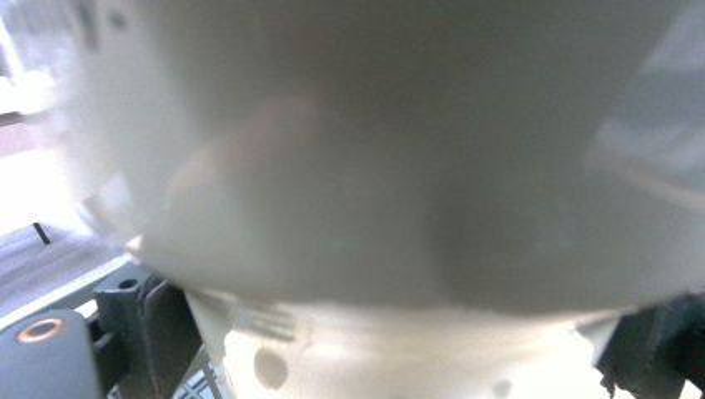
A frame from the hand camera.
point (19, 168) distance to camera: 112.8 cm
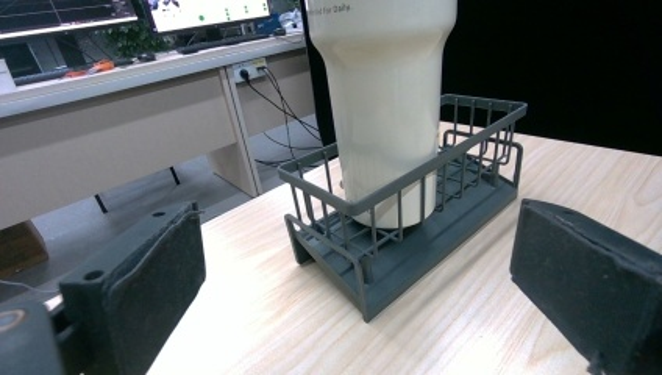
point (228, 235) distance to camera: 38.8 cm
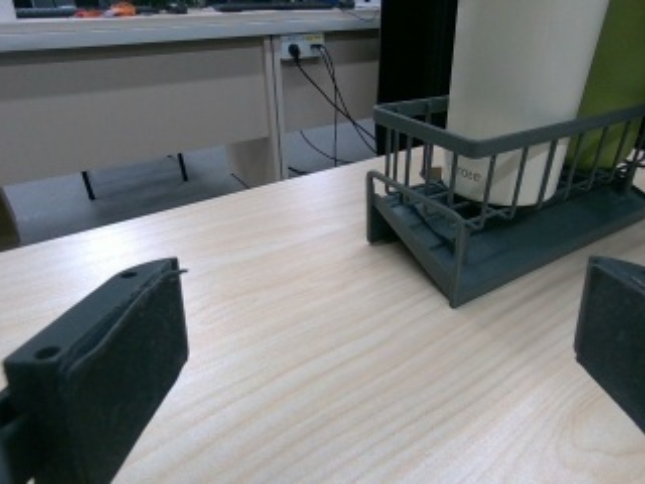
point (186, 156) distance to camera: 245.5 cm
